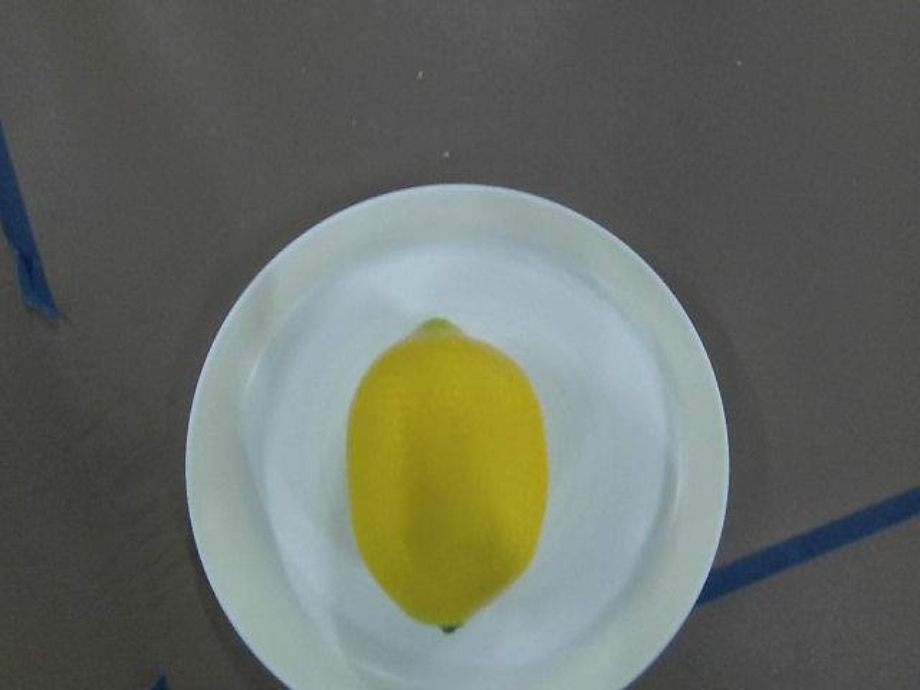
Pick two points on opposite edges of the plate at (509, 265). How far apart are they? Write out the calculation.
Real size: about 18.9 cm
Opposite edges: (187, 436), (726, 436)
Apparent size = 726 - 187 = 539 px
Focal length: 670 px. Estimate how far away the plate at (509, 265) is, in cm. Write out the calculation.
Distance = focal length * real size / apparent size = 670 * 18.9 / 539 = 23.5 cm
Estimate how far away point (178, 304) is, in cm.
24.7
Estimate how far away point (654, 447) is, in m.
0.244
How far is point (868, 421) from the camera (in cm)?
25.8
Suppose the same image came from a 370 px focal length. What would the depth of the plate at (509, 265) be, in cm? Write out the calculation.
Distance = focal length * real size / apparent size = 370 * 18.9 / 539 = 13.0 cm
